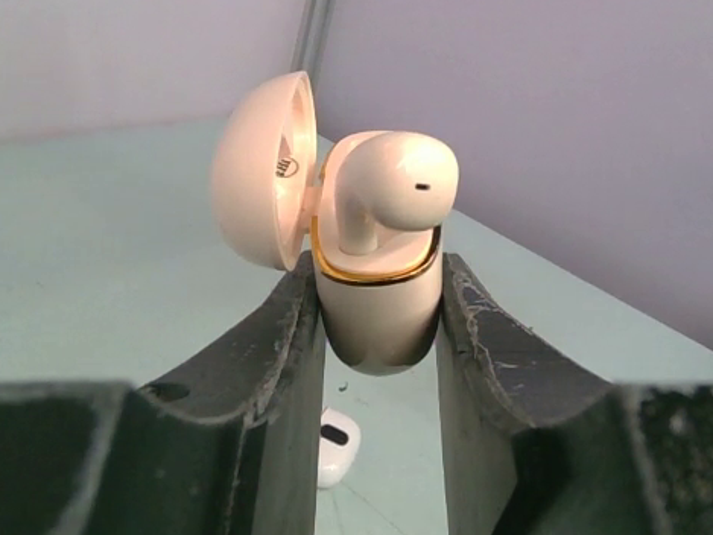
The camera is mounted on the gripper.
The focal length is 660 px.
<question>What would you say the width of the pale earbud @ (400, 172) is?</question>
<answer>1.8 cm</answer>
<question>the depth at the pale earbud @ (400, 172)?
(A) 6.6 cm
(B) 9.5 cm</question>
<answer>(B)</answer>
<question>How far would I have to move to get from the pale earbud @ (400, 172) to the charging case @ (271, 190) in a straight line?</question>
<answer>2.1 cm</answer>
